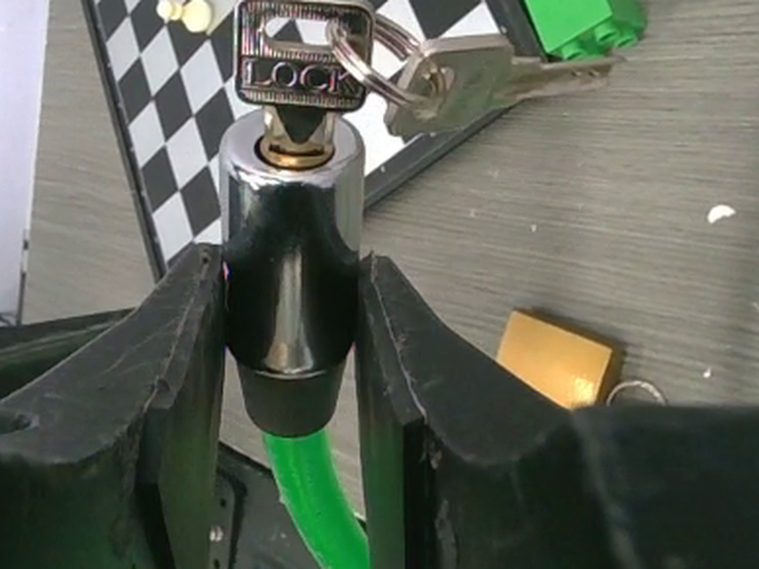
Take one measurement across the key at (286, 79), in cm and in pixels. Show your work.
Real span ≈ 1.6 cm
Endpoints: (235, 79), (355, 79)
Span in pixels = 355 - 235 = 120 px
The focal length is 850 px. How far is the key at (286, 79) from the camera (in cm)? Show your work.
Depth = focal length × real span / span in pixels = 850 × 1.6 / 120 = 11.3 cm
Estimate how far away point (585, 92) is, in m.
0.370
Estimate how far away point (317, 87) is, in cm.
11.6
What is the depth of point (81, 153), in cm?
69.1
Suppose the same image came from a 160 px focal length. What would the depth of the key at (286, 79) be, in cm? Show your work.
Depth = focal length × real span / span in pixels = 160 × 1.6 / 120 = 2.1 cm
